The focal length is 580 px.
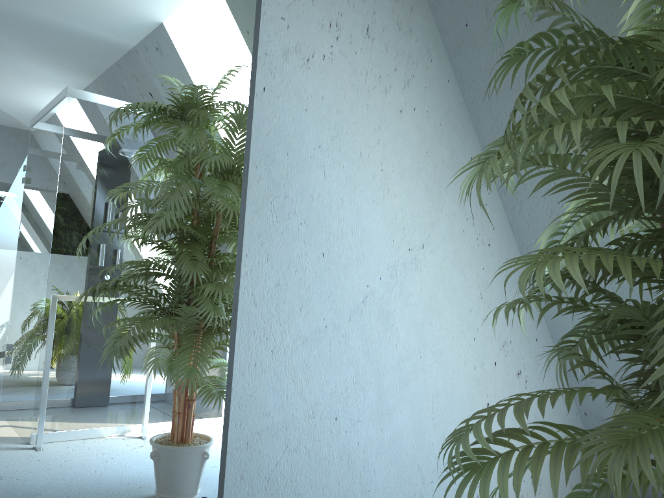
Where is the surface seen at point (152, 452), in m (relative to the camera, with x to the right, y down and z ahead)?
(-0.46, 0.52, 1.46)

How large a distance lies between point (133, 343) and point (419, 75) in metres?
1.37

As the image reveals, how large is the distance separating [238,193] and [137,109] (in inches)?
13.8

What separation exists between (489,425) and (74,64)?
1215 mm

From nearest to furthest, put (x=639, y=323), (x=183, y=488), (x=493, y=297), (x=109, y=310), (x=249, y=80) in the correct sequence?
(x=639, y=323) < (x=109, y=310) < (x=183, y=488) < (x=249, y=80) < (x=493, y=297)

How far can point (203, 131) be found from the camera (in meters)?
1.58

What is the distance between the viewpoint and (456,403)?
219 cm

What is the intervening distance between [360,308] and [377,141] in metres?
0.57

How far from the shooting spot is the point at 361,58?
193 centimetres

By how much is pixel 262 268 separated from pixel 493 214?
113 centimetres

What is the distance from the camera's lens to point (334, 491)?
181cm

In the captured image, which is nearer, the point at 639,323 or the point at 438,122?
the point at 639,323

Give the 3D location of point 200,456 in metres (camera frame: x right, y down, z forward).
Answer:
(-0.35, 0.56, 1.55)

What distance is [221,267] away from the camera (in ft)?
5.25

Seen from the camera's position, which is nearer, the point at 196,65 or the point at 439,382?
the point at 196,65

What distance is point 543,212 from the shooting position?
7.49ft

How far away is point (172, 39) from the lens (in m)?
1.53

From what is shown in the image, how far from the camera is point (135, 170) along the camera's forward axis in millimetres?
1455

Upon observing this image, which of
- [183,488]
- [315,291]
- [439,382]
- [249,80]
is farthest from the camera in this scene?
[439,382]

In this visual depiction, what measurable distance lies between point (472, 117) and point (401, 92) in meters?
0.39

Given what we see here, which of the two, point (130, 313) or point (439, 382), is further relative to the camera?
point (439, 382)

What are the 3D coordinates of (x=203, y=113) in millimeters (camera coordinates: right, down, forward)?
(-353, -373, 1578)

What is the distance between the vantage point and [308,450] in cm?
175
